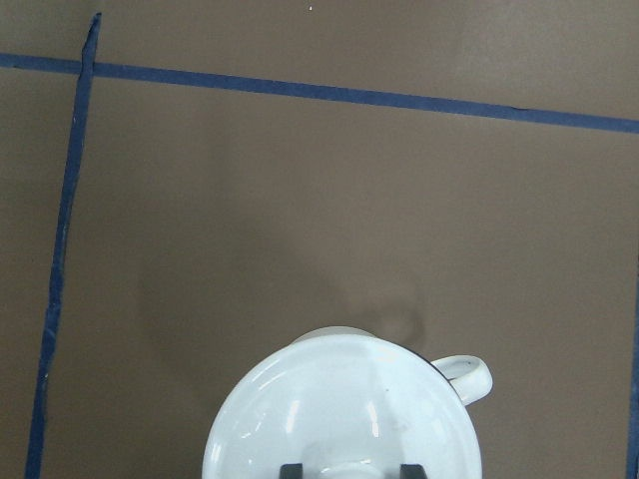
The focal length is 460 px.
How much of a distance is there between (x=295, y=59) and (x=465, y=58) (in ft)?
0.396

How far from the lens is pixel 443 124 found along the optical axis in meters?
0.325

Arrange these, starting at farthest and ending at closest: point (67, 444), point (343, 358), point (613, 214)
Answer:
1. point (613, 214)
2. point (67, 444)
3. point (343, 358)

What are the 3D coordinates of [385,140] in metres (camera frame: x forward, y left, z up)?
(0.323, -0.046, 0.071)

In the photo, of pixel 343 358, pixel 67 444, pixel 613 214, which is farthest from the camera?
pixel 613 214

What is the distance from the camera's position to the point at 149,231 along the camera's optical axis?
0.312m

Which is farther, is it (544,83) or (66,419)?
(544,83)

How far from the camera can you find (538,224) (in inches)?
12.77

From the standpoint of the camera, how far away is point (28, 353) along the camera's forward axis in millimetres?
303

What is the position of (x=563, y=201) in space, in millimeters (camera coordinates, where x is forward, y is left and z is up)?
(326, -171, 29)

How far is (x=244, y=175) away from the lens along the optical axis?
31.7cm

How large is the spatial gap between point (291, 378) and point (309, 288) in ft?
0.455

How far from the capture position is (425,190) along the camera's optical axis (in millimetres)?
322

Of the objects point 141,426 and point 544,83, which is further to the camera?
point 544,83

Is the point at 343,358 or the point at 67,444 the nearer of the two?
the point at 343,358

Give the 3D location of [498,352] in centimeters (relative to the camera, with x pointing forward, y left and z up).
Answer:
(31.8, -12.2, -7.6)

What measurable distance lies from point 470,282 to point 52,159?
296 millimetres

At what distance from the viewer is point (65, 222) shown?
1.015 feet

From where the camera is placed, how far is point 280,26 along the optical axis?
1.062 ft

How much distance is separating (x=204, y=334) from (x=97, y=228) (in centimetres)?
10.1

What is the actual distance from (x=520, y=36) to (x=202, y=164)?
243mm

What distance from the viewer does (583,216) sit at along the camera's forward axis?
1.070 feet

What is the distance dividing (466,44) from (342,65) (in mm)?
90
